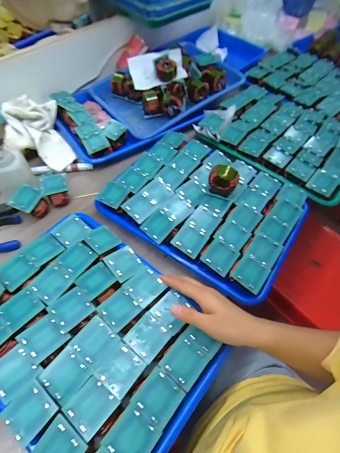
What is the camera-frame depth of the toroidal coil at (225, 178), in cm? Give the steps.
Edges: (224, 164), (224, 196)
Real span across the view ≈ 5.5 cm
Span in pixels = 196 - 164 = 32 px
Focal length ≈ 260 px
Distance from the camera = focal length · real span / span in pixels = 260 · 5.5 / 32 = 44.7 cm
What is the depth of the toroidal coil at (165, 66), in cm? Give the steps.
Edges: (166, 53), (165, 82)
Real span across the view ≈ 6.7 cm
Span in pixels = √((166 - 165)² + (82 - 53)²) = 29 px
Distance from the camera = focal length · real span / span in pixels = 260 · 6.7 / 29 = 60.1 cm
